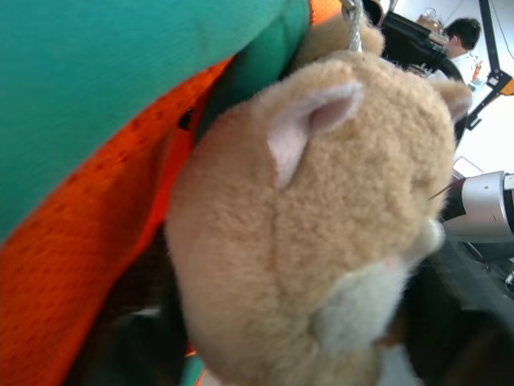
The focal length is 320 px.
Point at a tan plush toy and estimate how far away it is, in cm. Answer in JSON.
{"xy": [302, 223], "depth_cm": 5.5}
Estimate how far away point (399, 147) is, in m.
0.056
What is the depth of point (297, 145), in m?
0.056
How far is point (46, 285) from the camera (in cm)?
6.3
